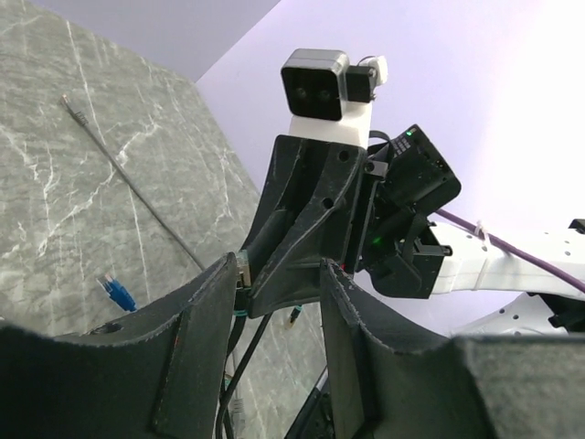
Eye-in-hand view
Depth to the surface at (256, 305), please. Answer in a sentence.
It's about 18.2 cm away.

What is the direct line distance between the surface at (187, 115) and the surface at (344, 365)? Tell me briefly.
approx 75.0 cm

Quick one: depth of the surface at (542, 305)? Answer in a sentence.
It's about 41.1 cm away.

